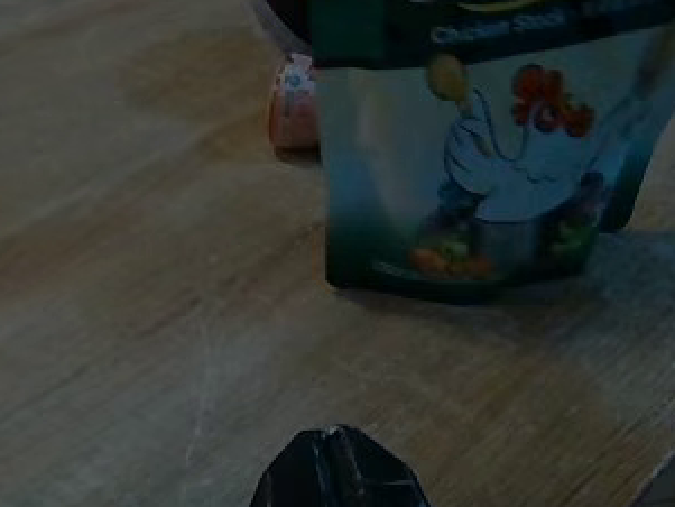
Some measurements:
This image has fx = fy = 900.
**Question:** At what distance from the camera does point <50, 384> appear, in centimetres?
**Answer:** The z-distance from the camera to point <50, 384> is 28.7 centimetres.

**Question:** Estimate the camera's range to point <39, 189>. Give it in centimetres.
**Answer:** The range from the camera to point <39, 189> is 38.9 centimetres.

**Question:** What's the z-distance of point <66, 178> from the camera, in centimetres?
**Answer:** The camera sees point <66, 178> at a depth of 39.8 centimetres.

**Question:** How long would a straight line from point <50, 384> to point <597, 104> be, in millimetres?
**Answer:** The real-world distance between point <50, 384> and point <597, 104> is approximately 201 millimetres.

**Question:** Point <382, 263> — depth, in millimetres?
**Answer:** The depth of point <382, 263> is 322 millimetres.

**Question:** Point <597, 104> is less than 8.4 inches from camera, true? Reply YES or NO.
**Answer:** NO

